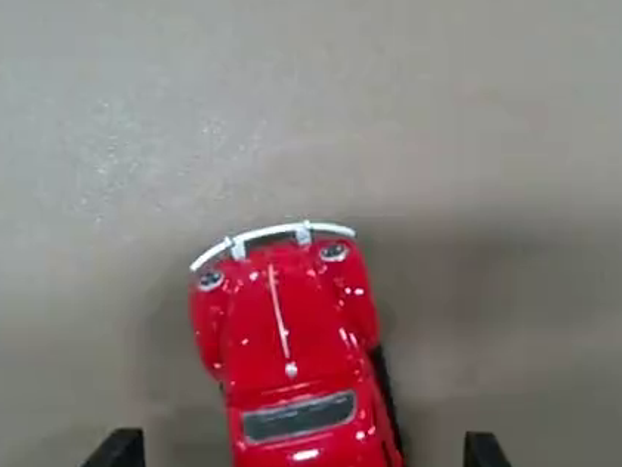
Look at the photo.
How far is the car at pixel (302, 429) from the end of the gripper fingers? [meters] About 0.034 meters.
